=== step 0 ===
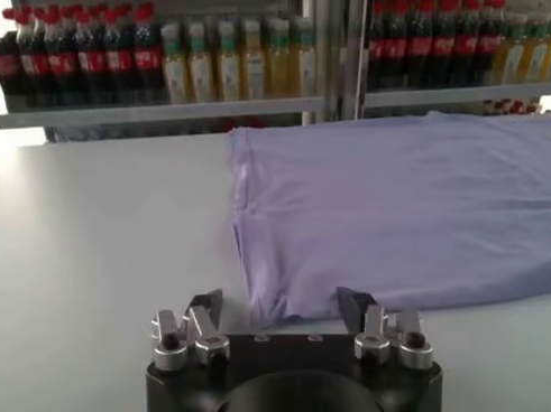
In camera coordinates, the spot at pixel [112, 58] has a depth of 0.94 m.
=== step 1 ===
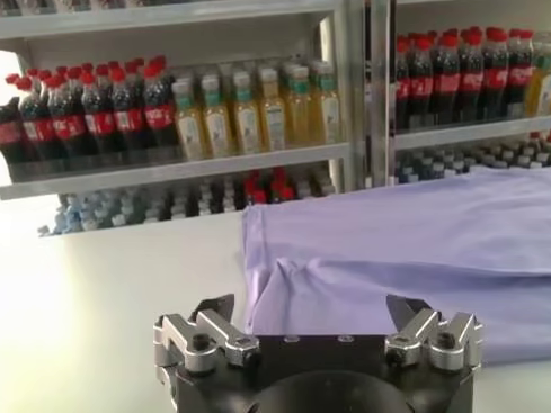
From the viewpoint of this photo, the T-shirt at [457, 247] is 0.34 m away.
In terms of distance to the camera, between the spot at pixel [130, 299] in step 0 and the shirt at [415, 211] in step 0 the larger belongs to the shirt at [415, 211] in step 0.
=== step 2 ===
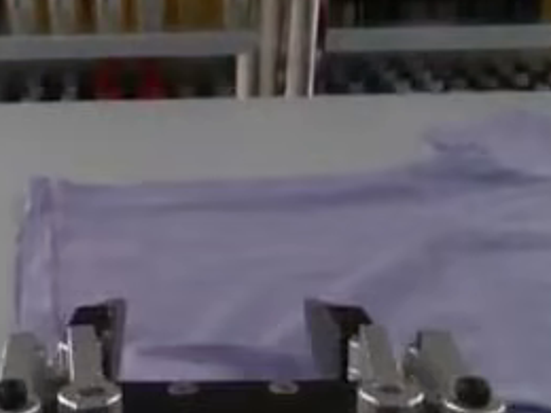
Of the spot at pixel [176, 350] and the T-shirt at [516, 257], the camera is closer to the spot at pixel [176, 350].
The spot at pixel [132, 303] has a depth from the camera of 0.40 m.
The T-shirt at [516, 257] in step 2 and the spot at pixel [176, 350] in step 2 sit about 0.23 m from each other.
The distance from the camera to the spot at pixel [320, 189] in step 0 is 0.38 m.
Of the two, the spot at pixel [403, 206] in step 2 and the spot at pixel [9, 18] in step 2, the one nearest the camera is the spot at pixel [403, 206] in step 2.
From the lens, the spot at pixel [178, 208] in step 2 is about 0.50 m away.
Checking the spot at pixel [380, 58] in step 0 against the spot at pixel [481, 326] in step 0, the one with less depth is the spot at pixel [481, 326] in step 0.
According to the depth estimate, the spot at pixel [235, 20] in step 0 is 1.04 m from the camera.
